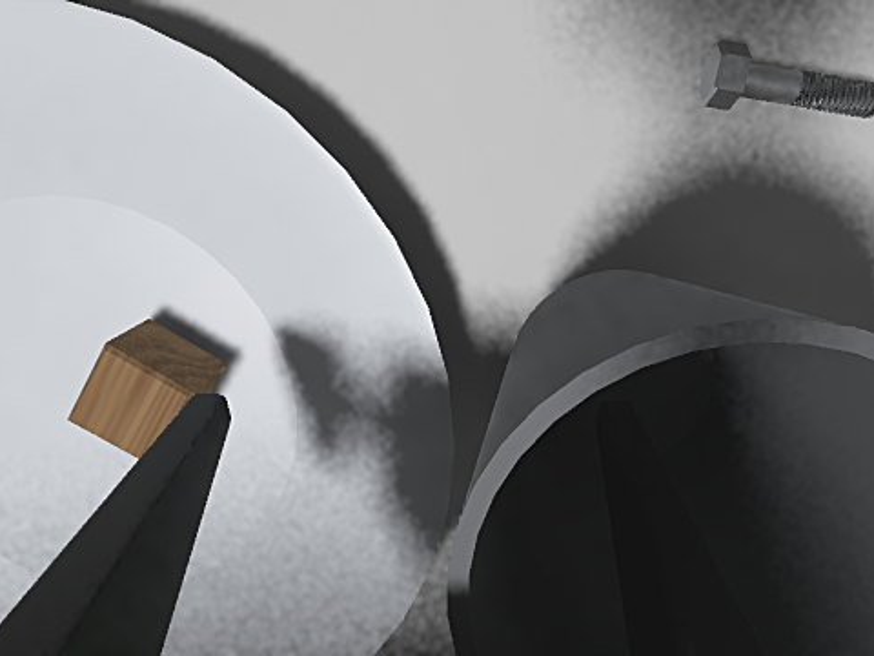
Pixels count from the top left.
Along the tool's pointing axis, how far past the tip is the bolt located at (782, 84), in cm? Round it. 5 centimeters
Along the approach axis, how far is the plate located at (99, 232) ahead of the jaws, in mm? 44 millimeters
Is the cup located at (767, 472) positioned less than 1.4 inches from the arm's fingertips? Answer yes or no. no
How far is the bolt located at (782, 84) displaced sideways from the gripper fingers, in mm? right by 81 millimeters
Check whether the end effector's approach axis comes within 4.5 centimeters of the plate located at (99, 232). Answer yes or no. no
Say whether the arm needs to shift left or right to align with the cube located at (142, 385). left
